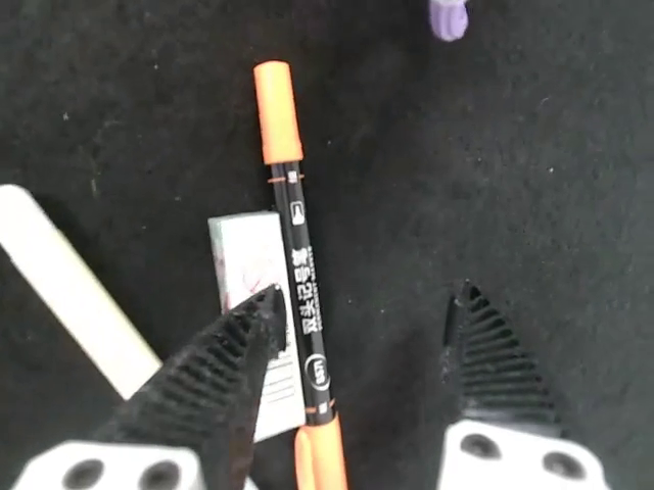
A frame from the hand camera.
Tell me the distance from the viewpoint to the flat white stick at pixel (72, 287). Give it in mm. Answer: 119 mm
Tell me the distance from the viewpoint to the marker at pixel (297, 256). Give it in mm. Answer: 132 mm
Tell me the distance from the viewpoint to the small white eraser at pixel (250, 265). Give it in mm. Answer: 128 mm
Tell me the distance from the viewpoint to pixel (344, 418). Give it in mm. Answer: 147 mm
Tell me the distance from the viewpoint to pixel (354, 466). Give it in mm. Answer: 150 mm
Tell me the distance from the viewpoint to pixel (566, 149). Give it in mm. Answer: 147 mm
